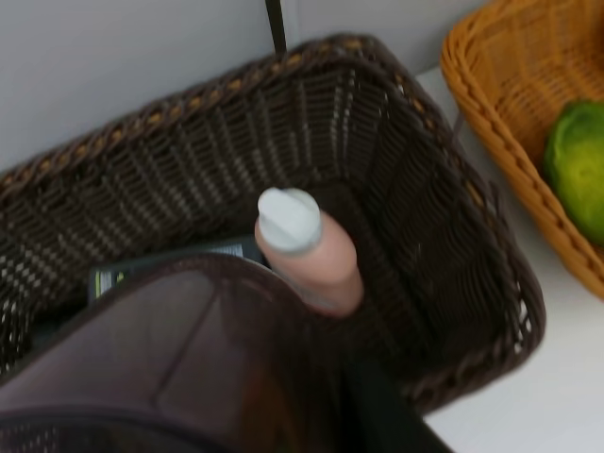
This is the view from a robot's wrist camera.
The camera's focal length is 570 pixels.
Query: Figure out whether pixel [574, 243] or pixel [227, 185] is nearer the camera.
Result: pixel [574, 243]
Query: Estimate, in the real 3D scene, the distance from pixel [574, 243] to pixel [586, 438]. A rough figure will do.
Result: 4 in
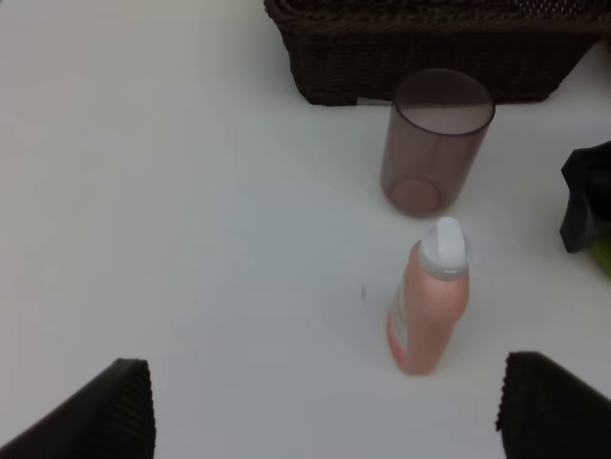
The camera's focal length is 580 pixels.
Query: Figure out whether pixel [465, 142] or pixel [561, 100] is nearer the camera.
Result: pixel [465, 142]
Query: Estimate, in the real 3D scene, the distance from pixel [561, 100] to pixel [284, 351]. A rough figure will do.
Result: 14 in
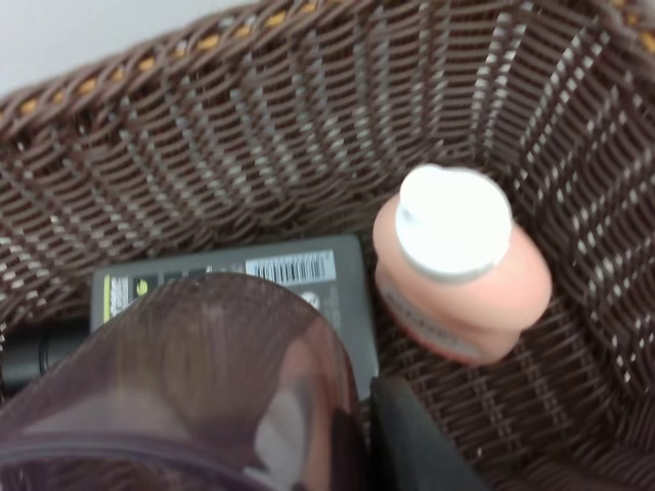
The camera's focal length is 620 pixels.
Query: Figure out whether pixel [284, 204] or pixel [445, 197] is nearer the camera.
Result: pixel [445, 197]
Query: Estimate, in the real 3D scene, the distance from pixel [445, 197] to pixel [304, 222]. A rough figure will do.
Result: 5 in
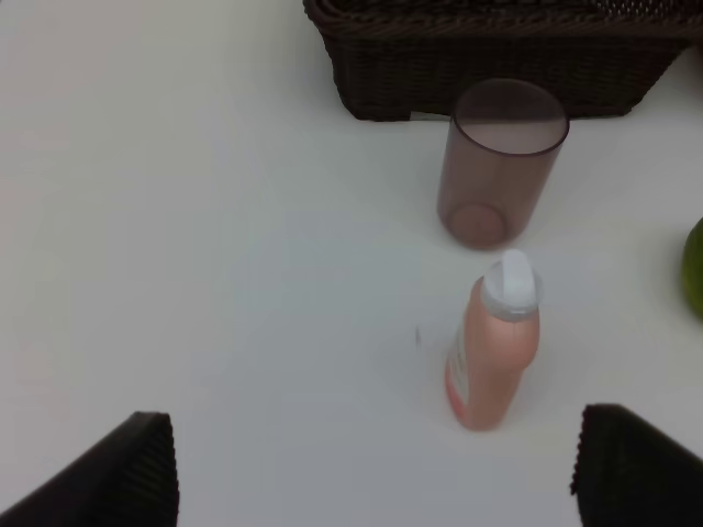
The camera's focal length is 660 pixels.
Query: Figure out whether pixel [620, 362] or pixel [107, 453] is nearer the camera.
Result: pixel [107, 453]
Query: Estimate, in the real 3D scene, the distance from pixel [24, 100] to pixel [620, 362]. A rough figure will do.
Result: 19 in
